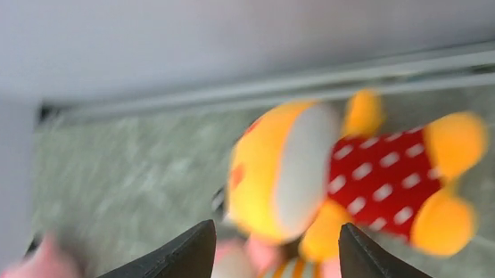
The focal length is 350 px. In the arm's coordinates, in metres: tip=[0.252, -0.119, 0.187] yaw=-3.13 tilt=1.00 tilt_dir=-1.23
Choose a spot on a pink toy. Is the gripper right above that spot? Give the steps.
Pink toy: pixel (47, 271)
Going straight down, the gripper lands at: (378, 218)
Offset right in the image ≈ -0.369 m
Offset up in the image ≈ -0.066 m
Image right, in the arm's axes = (cos(yaw), sin(yaw)) = (cos(-3.13), sin(-3.13)) = (-1.000, -0.012)
Image up, in the arm's axes = (-sin(yaw), cos(yaw)) = (0.012, -1.000)
Move = offset right × image right + offset up × image up = -0.369 × (-1.000, -0.012) + (-0.066) × (0.012, -1.000) = (0.368, 0.070) m
New position = tip + move = (0.252, -0.119) + (0.368, 0.070) = (0.620, -0.049) m
Length of the move = √(0.368² + 0.070²) = 0.375 m
Lined up (within 0.02 m)? 0.375 ≥ 0.02, so no
